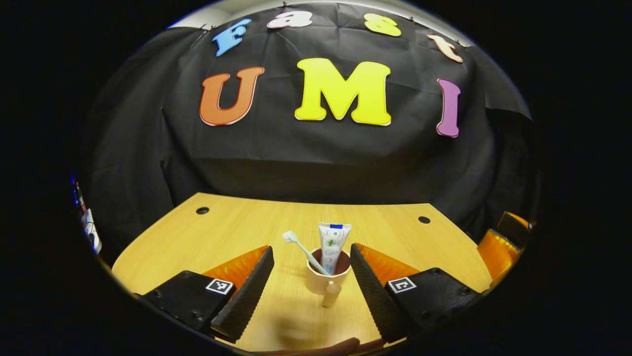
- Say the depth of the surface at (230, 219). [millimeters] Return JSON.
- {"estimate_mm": 431}
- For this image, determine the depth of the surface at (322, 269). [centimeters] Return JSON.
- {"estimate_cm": 20.6}
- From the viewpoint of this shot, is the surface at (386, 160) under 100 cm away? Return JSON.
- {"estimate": true}
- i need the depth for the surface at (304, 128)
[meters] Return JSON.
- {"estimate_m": 0.496}
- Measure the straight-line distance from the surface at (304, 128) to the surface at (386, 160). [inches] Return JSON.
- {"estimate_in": 12.5}
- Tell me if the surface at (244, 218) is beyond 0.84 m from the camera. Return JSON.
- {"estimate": false}
